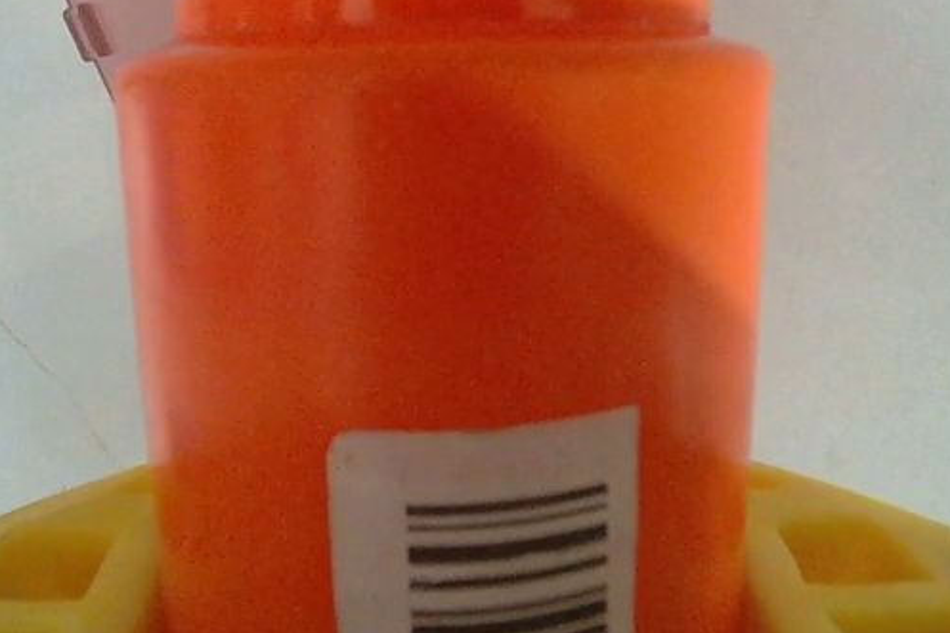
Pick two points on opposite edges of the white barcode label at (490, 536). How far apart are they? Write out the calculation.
True span: about 2.3 cm
Opposite edges: (333, 536), (637, 536)
Apparent span = 637 - 333 = 304 px
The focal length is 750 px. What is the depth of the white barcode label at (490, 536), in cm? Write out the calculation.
Distance from the camera = focal length * true span / apparent span = 750 * 2.3 / 304 = 5.7 cm
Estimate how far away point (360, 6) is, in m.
0.056
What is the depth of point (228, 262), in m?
0.055
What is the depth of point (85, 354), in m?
0.211
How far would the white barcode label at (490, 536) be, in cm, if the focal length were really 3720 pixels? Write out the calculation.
Distance from the camera = focal length * true span / apparent span = 3720 * 2.3 / 304 = 28.1 cm
